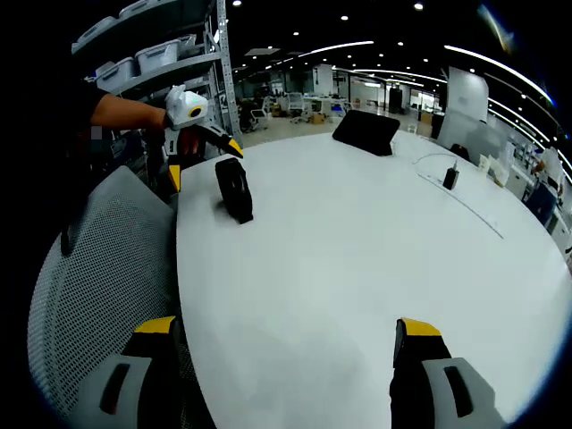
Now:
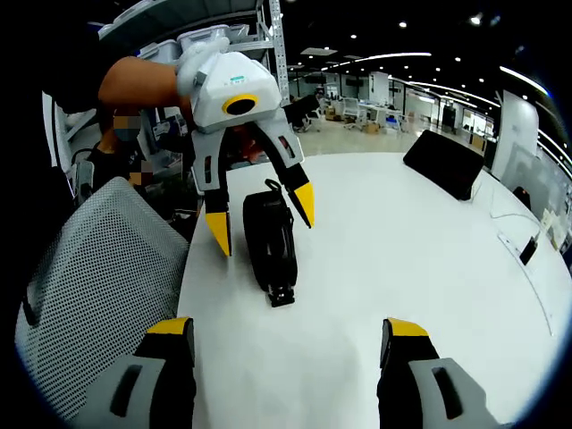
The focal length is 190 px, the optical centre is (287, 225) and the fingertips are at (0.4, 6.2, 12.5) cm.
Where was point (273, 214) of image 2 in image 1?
[233, 166]
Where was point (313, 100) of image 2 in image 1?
[258, 100]
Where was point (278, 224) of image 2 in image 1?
[238, 172]
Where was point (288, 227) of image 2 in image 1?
[243, 176]
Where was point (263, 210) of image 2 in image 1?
[227, 165]
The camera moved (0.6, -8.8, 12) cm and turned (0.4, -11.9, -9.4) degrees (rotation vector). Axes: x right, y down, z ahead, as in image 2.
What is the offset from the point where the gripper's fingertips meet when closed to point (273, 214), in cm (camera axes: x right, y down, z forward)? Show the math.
Same point in image 1: (233, 166)
Lens distortion: too large to triangulate
Depth ~ 18.0 cm
Right of the camera = (x - centre x) * depth / focal length = (273 - 287) * 18.0 / 190 = -1.3 cm
Down from the camera = (y - centre y) * depth / focal length = (214 - 225) * 18.0 / 190 = -1.0 cm
From the fingertips = (right, down, depth) - fingertips = (-1.3, -1.0, 18.0) - (0.4, 6.2, 12.5) = (-1.7, -7.2, 5.5) cm
Is that point where the fingertips would close? no
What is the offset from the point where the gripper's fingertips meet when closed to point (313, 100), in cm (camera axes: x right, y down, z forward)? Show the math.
Same point in image 1: (258, 100)
Lens distortion: too large to triangulate
Depth ~ 18.0 cm
Right of the camera ~ 2.9 cm
Down from the camera ~ -14.2 cm
From the fingertips = (right, down, depth) - fingertips = (2.9, -14.2, 18.0) - (0.4, 6.2, 12.5) = (2.5, -20.4, 5.5) cm
Is that point where the fingertips would close? no
